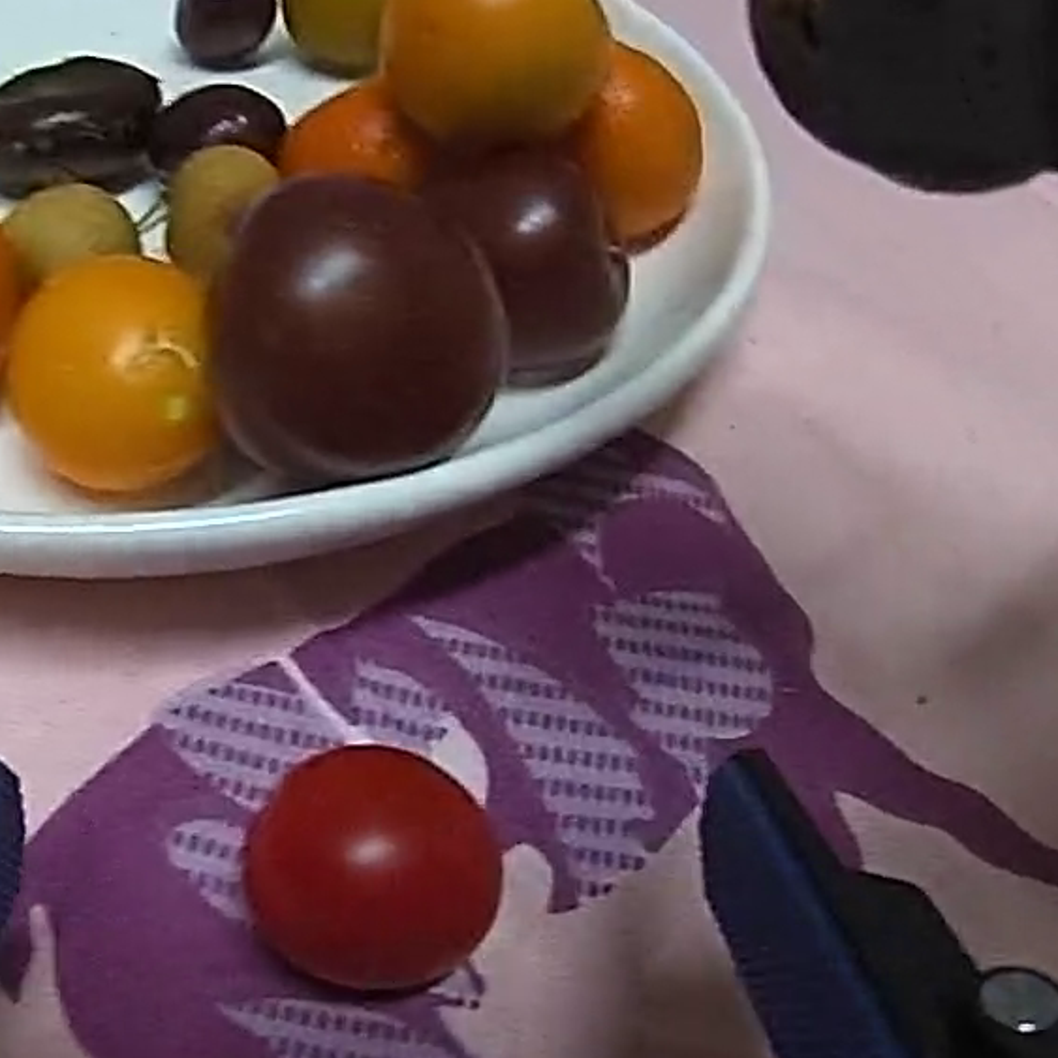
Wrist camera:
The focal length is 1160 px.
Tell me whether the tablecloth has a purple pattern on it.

Yes, it has a purple pattern.

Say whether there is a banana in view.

No, there is no banana in view.

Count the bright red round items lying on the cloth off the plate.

There is one bright red round item on the cloth.

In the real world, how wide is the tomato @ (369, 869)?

about 0.031 metres

